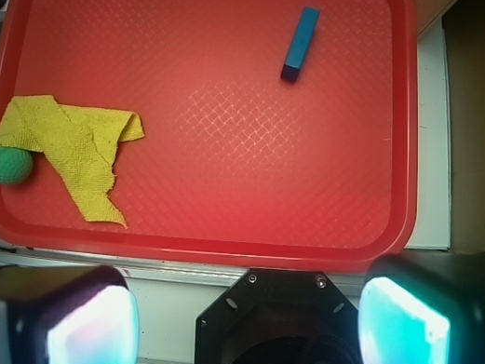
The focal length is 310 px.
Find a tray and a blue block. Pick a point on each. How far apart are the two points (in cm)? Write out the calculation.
Tray: pixel (235, 248), depth ≈ 27.5 cm
Blue block: pixel (300, 44), depth ≈ 28.1 cm
Offset across the image ≈ 19.6 cm
Depth offset = 28.1 - 27.5 = 0.6 cm
Distance = √(offset across the image² + depth offset²) = √(19.6² + 0.6²) = 19.6 cm
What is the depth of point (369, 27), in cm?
30.5
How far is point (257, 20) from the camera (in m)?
0.308
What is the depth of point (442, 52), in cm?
30.7
